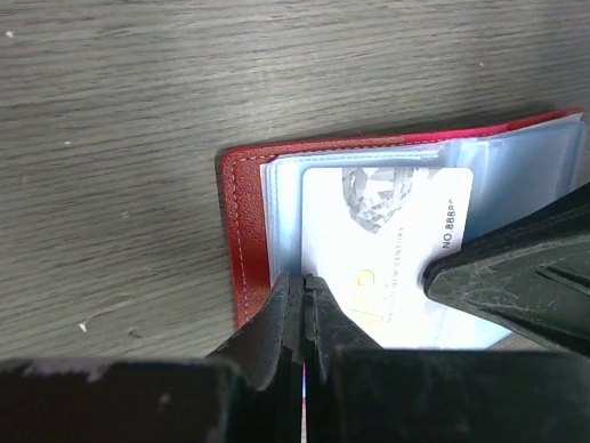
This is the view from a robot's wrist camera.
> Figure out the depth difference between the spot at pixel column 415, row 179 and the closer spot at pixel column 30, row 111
1.6 inches
